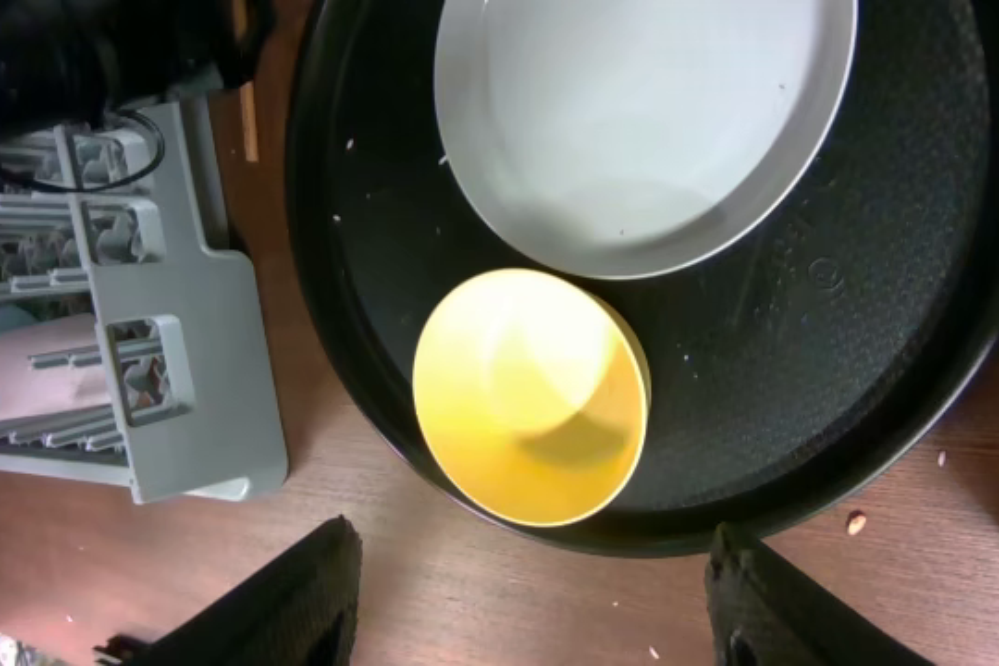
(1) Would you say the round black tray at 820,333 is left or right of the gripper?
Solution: right
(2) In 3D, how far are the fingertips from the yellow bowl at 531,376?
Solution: about 0.224 metres
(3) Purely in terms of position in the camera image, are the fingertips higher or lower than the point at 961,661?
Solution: higher
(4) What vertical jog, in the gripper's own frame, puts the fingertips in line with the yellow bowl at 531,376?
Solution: 0.083 metres down
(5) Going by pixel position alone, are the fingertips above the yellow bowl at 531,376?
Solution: no
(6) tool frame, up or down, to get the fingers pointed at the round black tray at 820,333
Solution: down
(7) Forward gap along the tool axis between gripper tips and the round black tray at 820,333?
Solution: about 0.159 metres
